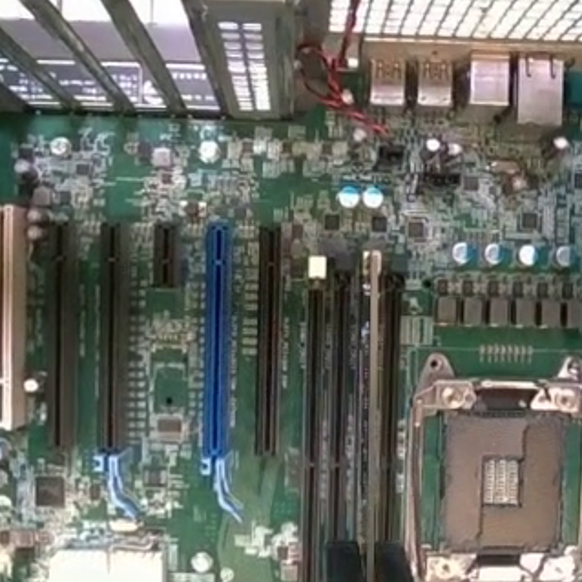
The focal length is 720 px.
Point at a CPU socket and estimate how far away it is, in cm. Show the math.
Location: (497, 482)
Opposite edges: (497, 581), (503, 380)
Span in pixels = sqrt((503 - 497)^2 + (581 - 380)^2) = 201 px
Actual span ≈ 8.2 cm
Distance = focal length * actual span / span in pixels = 720 * 8.2 / 201 = 29.4 cm
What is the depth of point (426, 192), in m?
0.287
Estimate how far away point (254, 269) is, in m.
0.286
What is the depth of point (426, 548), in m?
0.291
